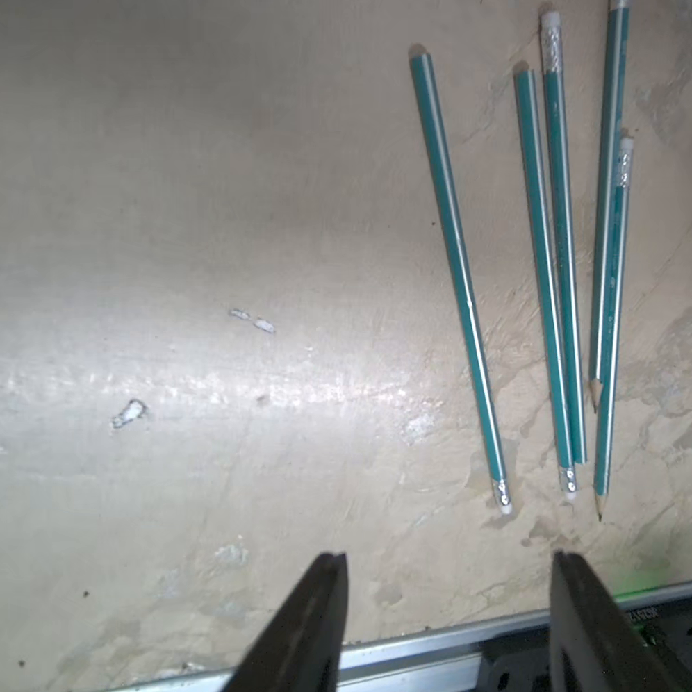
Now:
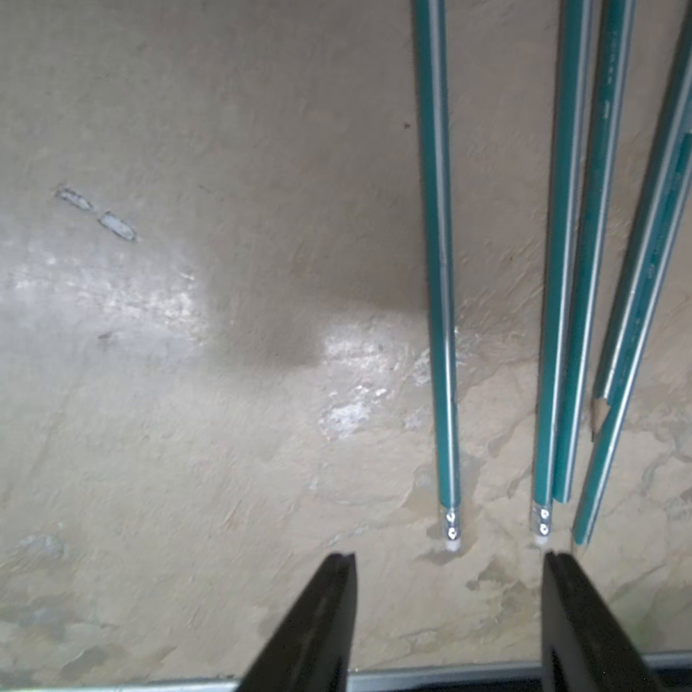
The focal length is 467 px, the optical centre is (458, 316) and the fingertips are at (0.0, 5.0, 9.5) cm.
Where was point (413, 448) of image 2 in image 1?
[466, 441]
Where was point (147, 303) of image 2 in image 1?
[285, 371]
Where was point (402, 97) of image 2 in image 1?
[428, 206]
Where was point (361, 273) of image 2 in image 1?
[416, 324]
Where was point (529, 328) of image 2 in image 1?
[534, 338]
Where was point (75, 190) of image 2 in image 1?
[239, 308]
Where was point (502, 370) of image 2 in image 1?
[521, 372]
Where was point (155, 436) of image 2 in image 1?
[295, 462]
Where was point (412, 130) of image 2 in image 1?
[437, 225]
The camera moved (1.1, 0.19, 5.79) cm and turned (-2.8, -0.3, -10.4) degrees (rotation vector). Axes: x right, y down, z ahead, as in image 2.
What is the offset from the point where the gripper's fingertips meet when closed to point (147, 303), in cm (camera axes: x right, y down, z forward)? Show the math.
Match in image 1: (285, 371)
Lens distortion: small
Corrected for the turn = (285, 371) rotated by (2.8, 0.3, 10.4) degrees = (283, 316)
Disparity in x = 283 − 147 = 136 px
Pixels from centre = 283 − 458 = -175 px
Depth = (focal length × move right − pixels from centre × move ahead) ÷ disparity = (467 × 1.1 − (-175) × 5.79) ÷ 136 = (513.7 − (-1013.25)) ÷ 136 = 1526.95 ÷ 136 = 11.2 cm
Right of the camera = (x − centre x) × depth ÷ focal length = (147 − 458) × 11.2 ÷ 467 = -7.5 cm
Down from the camera = (y − centre y) × depth ÷ focal length = (303 − 316) × 11.2 ÷ 467 = -0.3 cm
Offset = (right, down, depth) − fingertips = (-7.5, -0.3, 11.2) − (0.0, 5.0, 9.5) = (-7.5, -5.3, 1.7) cm
Would closing now pinch that exact spot? no
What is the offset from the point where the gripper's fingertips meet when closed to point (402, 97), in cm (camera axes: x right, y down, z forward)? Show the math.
Match in image 1: (428, 206)
Lens distortion: small
Corrected for the turn = (428, 206) rotated by (2.8, 0.3, 10.4) degrees = (453, 178)
Disparity in y = 178 − 97 = 81 px
Pixels from centre = 178 − 316 = -138 px
Depth = (focal length × move down − pixels from centre × move ahead) ÷ disparity = (467 × 0.19 − (-138) × 5.79) ÷ 81 = (88.73 − (-799.02)) ÷ 81 = 887.75 ÷ 81 = 11.0 cm
Right of the camera ≈ -1.3 cm
Down from the camera ≈ -4.8 cm
Offset = (right, down, depth) − fingertips = (-1.3, -4.8, 11.0) − (0.0, 5.0, 9.5) = (-1.3, -9.8, 1.5) cm
Would closing now pinch that exact spot? no
